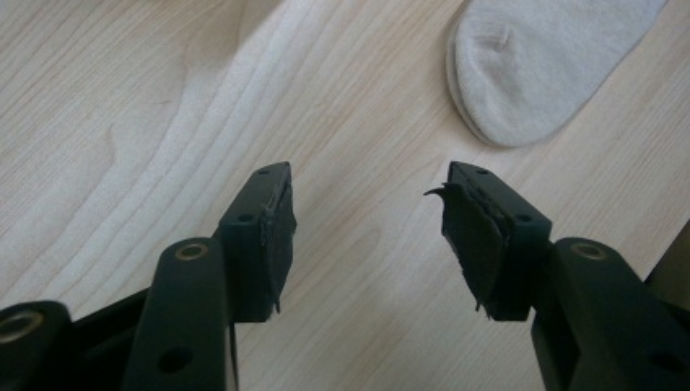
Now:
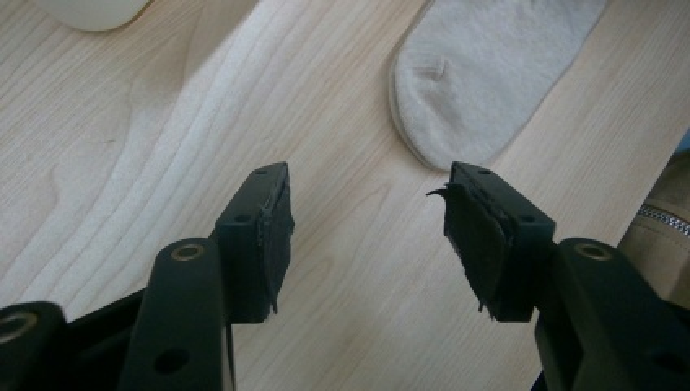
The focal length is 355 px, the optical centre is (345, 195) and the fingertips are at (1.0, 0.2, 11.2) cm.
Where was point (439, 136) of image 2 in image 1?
[497, 110]
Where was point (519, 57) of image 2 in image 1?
[586, 30]
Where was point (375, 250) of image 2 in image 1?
[424, 223]
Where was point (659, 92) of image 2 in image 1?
out of view
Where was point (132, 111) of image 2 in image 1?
[187, 73]
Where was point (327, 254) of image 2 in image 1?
[376, 226]
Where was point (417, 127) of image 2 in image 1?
[476, 98]
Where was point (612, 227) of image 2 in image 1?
[675, 213]
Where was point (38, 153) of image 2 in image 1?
[97, 112]
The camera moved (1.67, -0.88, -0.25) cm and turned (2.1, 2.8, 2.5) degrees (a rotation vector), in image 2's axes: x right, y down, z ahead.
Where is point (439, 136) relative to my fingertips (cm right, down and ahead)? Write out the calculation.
Same point in image 1: (497, 110)
Lens distortion: small
Without the rotation = (497, 110) rotated by (-2.1, -2.8, -2.5) degrees = (472, 119)
Shift in x = 472 - 439 = 33 px
Pixels from centre = 472 - 345 = 127 px
Depth = (focal length · move right - pixels from centre · move ahead) / shift = (355 · 1.67 - 127 · (-0.25)) / 33 = (592.85 - (-31.75)) / 33 = 624.6 / 33 = 18.9 cm
Right of the camera = (x - centre x) · depth / focal length = (439 - 345) · 18.9 / 355 = 5.0 cm
Down from the camera = (y - centre y) · depth / focal length = (136 - 195) · 18.9 / 355 = -3.1 cm
From the fingertips = (right, down, depth) - fingertips = (5.0, -3.1, 18.9) - (1.0, 0.2, 11.2) = (4.0, -3.3, 7.7) cm
Between the fingers? no
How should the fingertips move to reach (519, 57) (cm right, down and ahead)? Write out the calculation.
Same point in image 1: (586, 30)
Lens distortion: small
Without the rotation = (586, 30) rotated by (-2.1, -2.8, -2.5) degrees = (551, 41)
Shift in x = 551 - 519 = 32 px
Pixels from centre = 551 - 345 = 206 px
Depth = (focal length · move right - pixels from centre · move ahead) / shift = (355 · 1.67 - 206 · (-0.25)) / 32 = (592.85 - (-51.5)) / 32 = 644.35 / 32 = 20.1 cm
Right of the camera ≈ 10.0 cm
Down from the camera ≈ -7.9 cm
From the fingertips = (right, down, depth) - fingertips = (10.0, -7.9, 20.1) - (1.0, 0.2, 11.2) = (9.0, -8.1, 8.9) cm
Between the fingers? no
